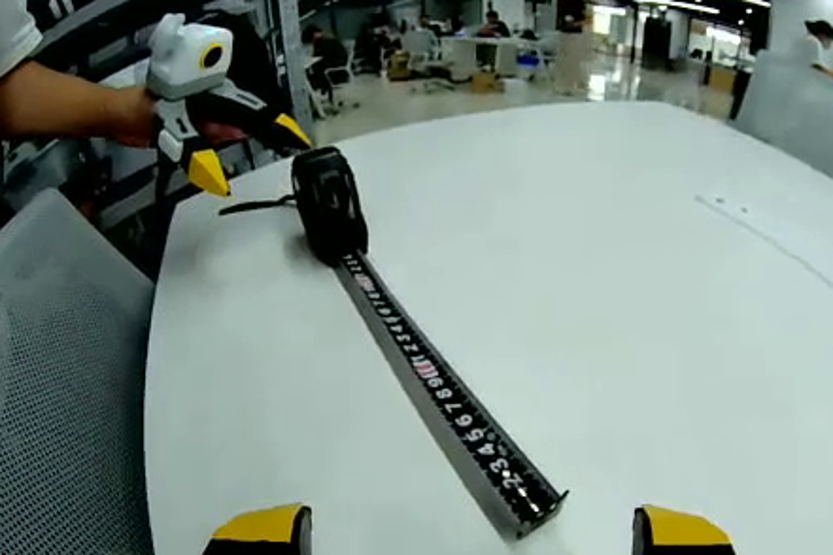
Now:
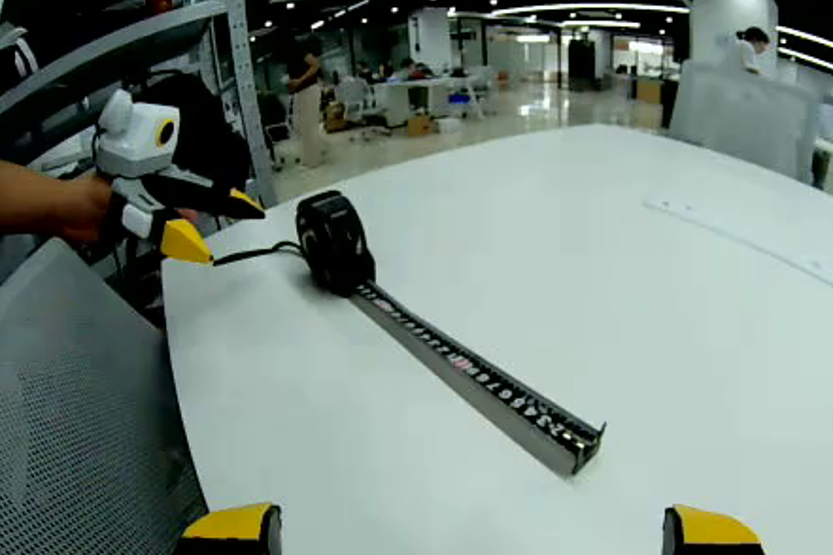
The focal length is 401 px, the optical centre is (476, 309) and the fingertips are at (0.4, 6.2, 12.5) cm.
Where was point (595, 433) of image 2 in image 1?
[556, 496]
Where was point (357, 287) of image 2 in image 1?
[344, 257]
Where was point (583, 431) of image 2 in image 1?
[542, 490]
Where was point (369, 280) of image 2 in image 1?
[358, 249]
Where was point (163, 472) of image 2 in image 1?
[123, 433]
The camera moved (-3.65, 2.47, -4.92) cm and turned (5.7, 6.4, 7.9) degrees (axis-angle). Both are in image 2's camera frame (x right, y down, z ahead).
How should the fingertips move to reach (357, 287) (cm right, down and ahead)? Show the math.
In image 1: (344, 257)
Lens distortion: small
Corrected for the turn = (344, 257) rotated by (-5.7, -6.4, -7.9) degrees = (290, 318)
Shift in x = 290 - 357 = -67 px
Pixels from centre = 290 - 476 = -186 px
Depth = (focal length * move right - pixels from centre * move ahead) / shift = (401 * (-3.65) - (-186) * (-4.92)) / (-67) = (-1463.65 - 915.12) / (-67) = -2378.77 / (-67) = 35.5 cm
Right of the camera ≈ -10.8 cm
Down from the camera ≈ -2.0 cm
Offset = (right, down, depth) - fingertips = (-10.8, -2.0, 35.5) - (0.4, 6.2, 12.5) = (-11.2, -8.2, 23.0) cm
Between the fingers? no
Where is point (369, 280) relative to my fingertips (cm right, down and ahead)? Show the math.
In image 1: (358, 249)
Lens distortion: small
Corrected for the turn = (358, 249) rotated by (-5.7, -6.4, -7.9) degrees = (304, 308)
Shift in x = 304 - 369 = -65 px
Pixels from centre = 304 - 476 = -172 px
Depth = (focal length * move right - pixels from centre * move ahead) / shift = (401 * (-3.65) - (-172) * (-4.92)) / (-65) = (-1463.65 - 846.24) / (-65) = -2309.89 / (-65) = 35.5 cm
Right of the camera ≈ -9.7 cm
Down from the camera ≈ -2.7 cm
Offset = (right, down, depth) - fingertips = (-9.7, -2.7, 35.5) - (0.4, 6.2, 12.5) = (-10.1, -8.9, 23.0) cm
Between the fingers? no
